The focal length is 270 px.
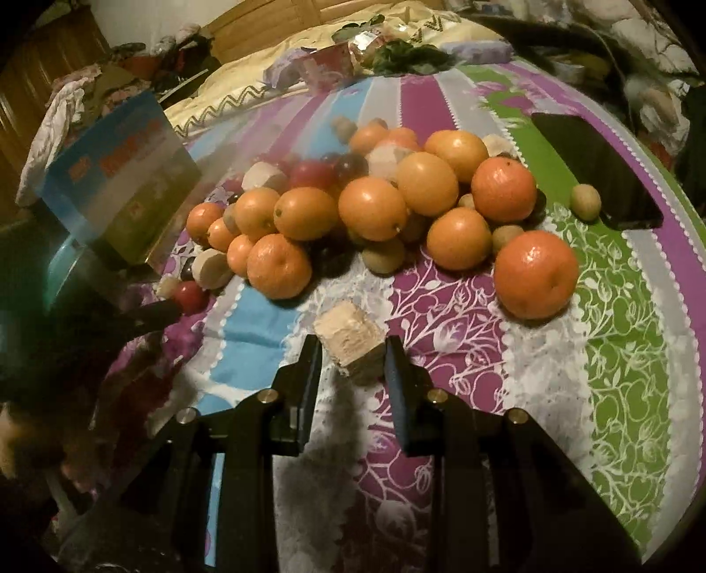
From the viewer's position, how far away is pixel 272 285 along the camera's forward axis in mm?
165

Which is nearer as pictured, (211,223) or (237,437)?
(237,437)

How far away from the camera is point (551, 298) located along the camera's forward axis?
3.96 inches

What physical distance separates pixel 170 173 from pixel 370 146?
249 millimetres

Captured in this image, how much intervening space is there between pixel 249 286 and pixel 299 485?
5.81 inches

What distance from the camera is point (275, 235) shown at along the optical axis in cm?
16.8

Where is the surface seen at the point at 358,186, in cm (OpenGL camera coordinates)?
(0.6, 5.4, -14.8)

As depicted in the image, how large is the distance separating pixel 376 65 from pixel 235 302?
560 millimetres

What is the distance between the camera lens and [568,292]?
9.9 centimetres

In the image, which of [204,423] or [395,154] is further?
[395,154]

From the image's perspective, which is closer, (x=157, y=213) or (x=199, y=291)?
(x=199, y=291)

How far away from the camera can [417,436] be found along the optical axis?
0.219 feet

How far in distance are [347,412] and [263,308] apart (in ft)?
0.314

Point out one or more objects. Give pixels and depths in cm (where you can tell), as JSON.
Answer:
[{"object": "turquoise basket", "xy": [62, 265]}, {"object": "pale cube", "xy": [351, 342], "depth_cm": 11.2}, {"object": "black phone", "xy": [591, 172]}, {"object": "lone orange", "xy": [536, 276], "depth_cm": 10.0}]

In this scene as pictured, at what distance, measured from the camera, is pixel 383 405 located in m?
0.122

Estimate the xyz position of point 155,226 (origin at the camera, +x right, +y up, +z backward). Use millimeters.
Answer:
(-226, 64, -255)

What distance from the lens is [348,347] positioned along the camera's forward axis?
0.366ft

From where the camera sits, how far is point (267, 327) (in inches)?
6.79
